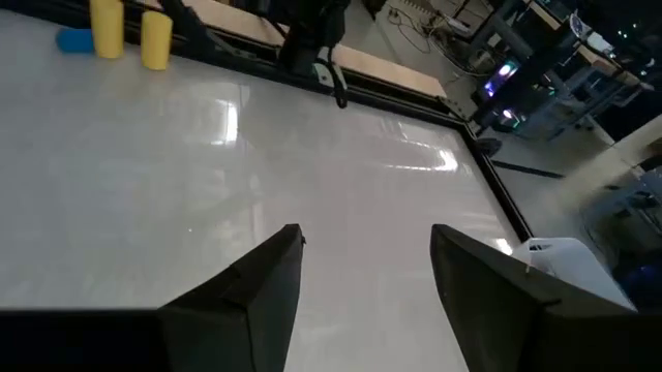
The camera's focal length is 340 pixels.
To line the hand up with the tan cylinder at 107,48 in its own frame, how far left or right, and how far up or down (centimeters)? Left 27.0 cm; up 6.9 cm.
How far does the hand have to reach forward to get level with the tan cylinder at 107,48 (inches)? 12.6 in.
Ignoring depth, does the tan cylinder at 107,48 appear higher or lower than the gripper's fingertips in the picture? Higher.
